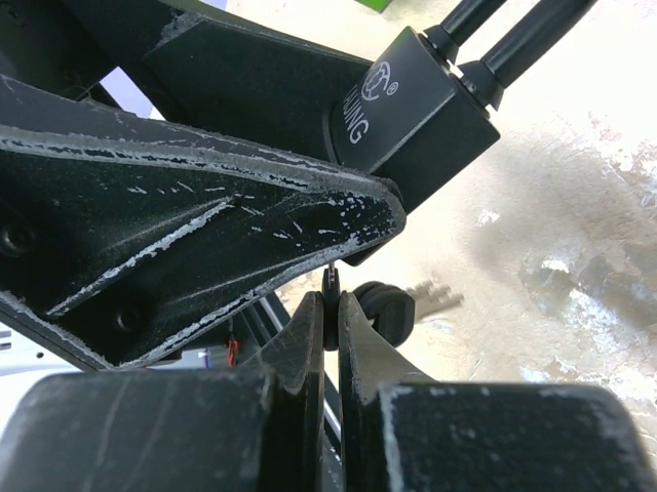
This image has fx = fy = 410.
How much distance separates the camera from the surface at (432,164) in millimeters? 88
Distance of the surface at (613,42) from the lens in millimeters? 179
Can you estimate how far the key at pixel (331,292) is from the surface at (432,164) in millimeters? 61
Looking at this photo, what's the depth of the surface at (624,73) in millimeters? 176
i need the depth for the key at pixel (331,292)
[millimeters] 134
distance camera the surface at (618,206)
[millimeters] 179
Please give distance of the surface at (624,73) from the surface at (111,308). [millimeters] 219
Is the surface at (338,73) more remote from the camera than the surface at (304,219)? Answer yes or no. yes
